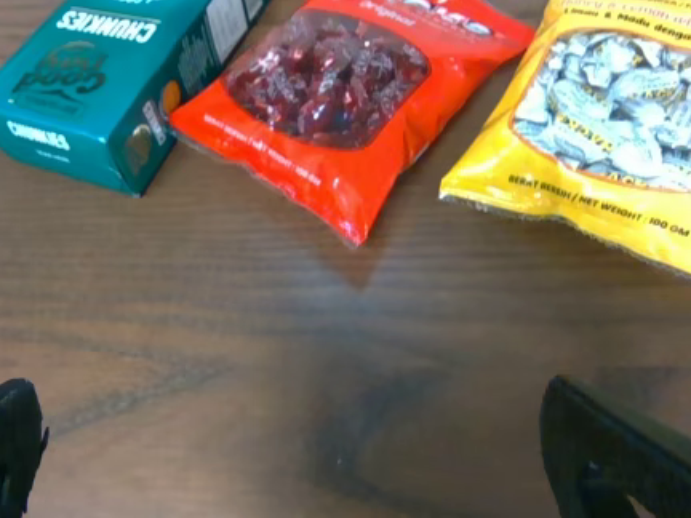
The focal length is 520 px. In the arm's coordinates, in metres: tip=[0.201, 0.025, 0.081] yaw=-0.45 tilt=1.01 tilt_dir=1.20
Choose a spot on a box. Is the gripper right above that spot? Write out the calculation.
Box: pixel (133, 45)
Where the gripper would land: (318, 484)
Offset right in the picture ~ -0.075 m
Offset up in the picture ~ 0.175 m
Picture right, in the arm's axes = (cos(yaw), sin(yaw)) = (cos(-0.45), sin(-0.45)) = (0.900, -0.435)
Picture up, in the arm's axes = (-sin(yaw), cos(yaw)) = (0.435, 0.900)
Move = offset right * picture right + offset up * picture up = -0.075 * (0.900, -0.435) + 0.175 * (0.435, 0.900) = (0.009, 0.190) m
Goal = tip + move = (0.201, 0.025) + (0.009, 0.190) = (0.210, 0.215) m
Distance to move = sqrt(0.009**2 + 0.190**2) = 0.190 m
Lined up (within 0.02 m)? 0.190 >= 0.02, so no
